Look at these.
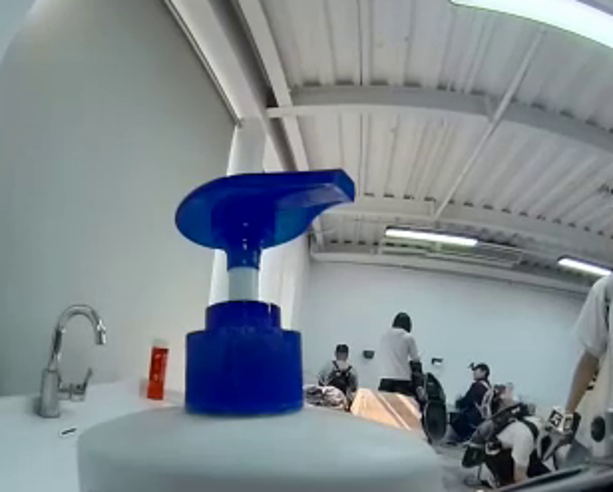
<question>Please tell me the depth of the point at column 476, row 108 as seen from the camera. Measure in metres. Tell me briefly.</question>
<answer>Maybe 2.16 m.</answer>
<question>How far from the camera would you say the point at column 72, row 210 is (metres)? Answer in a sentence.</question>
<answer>It's about 0.76 m away.</answer>
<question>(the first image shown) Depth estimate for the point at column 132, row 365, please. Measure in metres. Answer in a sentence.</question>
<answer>It's 0.97 m away.</answer>
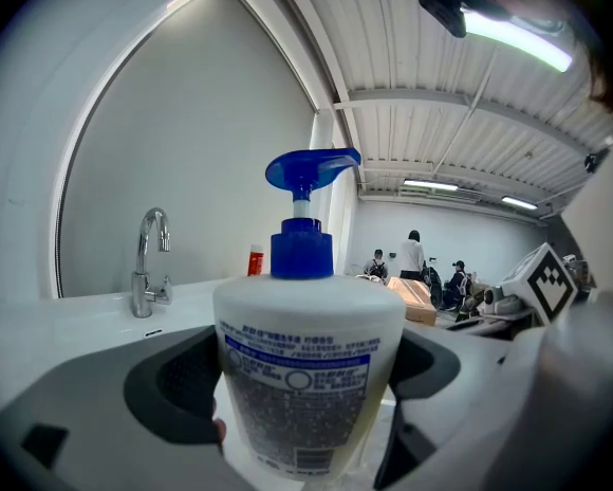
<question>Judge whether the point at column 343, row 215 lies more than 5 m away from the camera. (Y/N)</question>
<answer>N.</answer>
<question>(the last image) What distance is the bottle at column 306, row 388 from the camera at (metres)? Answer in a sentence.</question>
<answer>The camera is 0.05 m from the bottle at column 306, row 388.</answer>
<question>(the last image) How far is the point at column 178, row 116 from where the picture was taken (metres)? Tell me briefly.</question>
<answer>0.39 m.</answer>
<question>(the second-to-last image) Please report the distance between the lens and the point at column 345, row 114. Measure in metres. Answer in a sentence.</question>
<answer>The camera is 2.68 m from the point at column 345, row 114.</answer>
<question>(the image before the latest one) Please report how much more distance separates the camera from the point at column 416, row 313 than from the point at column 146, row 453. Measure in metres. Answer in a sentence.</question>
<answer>The point at column 416, row 313 is farther by 4.58 m.</answer>
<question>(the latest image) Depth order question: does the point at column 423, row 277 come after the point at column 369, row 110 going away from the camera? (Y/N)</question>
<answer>Y.</answer>
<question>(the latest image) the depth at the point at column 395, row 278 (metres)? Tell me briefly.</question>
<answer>2.18 m from the camera.</answer>
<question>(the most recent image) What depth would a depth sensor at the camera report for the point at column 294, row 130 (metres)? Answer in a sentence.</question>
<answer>The camera is 1.18 m from the point at column 294, row 130.</answer>
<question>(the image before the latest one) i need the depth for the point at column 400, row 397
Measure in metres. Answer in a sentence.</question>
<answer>The point at column 400, row 397 sits about 2.52 m away.</answer>
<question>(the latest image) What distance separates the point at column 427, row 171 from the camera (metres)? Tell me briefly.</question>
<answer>2.56 m.</answer>
